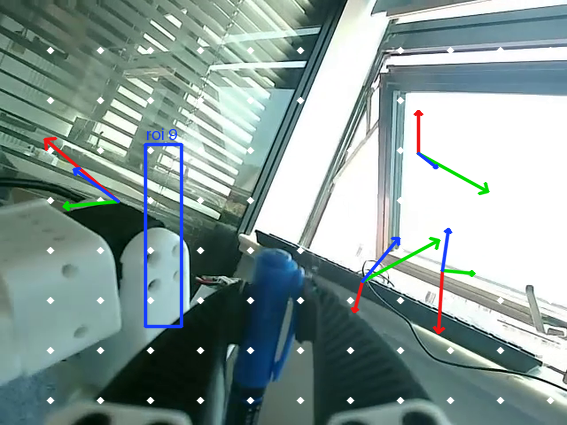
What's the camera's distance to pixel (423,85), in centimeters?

92.0

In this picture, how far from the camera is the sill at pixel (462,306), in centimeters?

89.0

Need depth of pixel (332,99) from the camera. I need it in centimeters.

85.4

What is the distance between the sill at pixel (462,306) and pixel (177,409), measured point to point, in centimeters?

92.1

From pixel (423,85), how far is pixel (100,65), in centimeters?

67.4

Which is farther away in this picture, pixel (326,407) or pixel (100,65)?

pixel (100,65)

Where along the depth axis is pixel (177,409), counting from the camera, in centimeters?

7.6

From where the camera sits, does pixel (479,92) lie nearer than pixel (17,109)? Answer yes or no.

no

